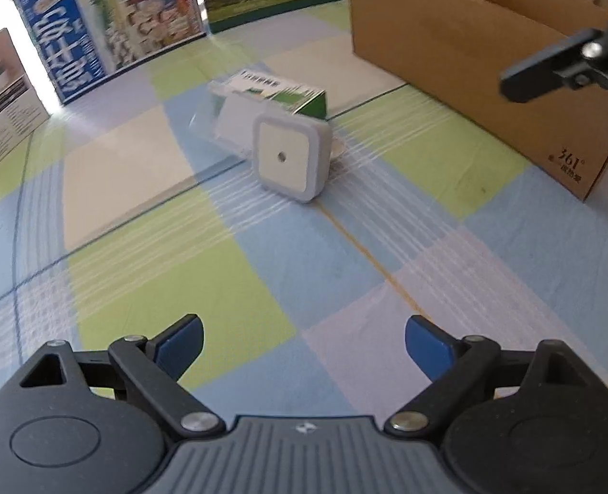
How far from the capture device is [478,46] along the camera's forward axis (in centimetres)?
25.7

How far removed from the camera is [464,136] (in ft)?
1.033

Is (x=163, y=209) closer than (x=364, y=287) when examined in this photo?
No

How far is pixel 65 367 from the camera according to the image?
7.5 centimetres

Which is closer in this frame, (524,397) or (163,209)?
(524,397)

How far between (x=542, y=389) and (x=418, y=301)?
6.43 inches

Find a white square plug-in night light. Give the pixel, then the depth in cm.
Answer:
(292, 157), 26.6 cm

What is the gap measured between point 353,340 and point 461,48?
10.67 inches

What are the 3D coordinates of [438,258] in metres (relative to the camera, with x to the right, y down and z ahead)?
(0.094, 0.008, 0.243)

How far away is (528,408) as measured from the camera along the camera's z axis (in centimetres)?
5.9

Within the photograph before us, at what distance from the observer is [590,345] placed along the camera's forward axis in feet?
0.608

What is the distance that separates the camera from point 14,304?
255 mm

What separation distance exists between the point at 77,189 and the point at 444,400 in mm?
392

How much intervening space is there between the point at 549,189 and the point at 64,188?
48.9 centimetres

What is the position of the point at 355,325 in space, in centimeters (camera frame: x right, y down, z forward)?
(3.2, 4.9, 22.3)

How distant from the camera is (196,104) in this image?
0.392 m

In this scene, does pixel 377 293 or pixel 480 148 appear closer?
pixel 377 293

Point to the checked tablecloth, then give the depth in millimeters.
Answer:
(224, 281), 252 millimeters

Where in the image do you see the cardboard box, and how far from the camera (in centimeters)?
(470, 56), 27.3 centimeters

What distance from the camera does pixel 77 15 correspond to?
368 mm
